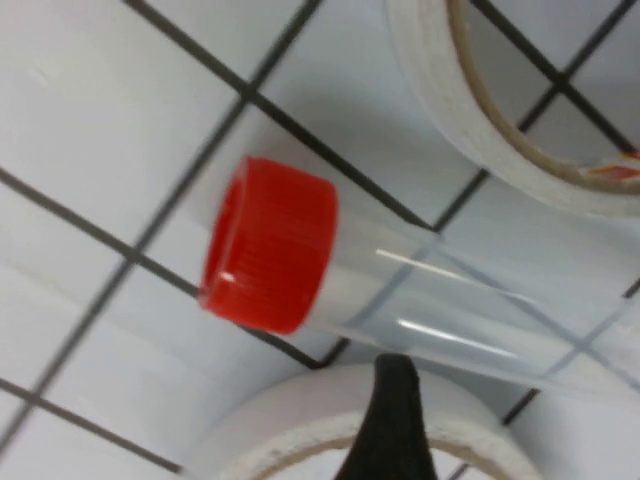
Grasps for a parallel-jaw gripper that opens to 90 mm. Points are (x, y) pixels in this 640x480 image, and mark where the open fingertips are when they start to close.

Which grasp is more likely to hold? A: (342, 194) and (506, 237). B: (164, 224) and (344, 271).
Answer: B

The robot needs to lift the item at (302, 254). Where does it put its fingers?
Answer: [[158, 194], [362, 252]]

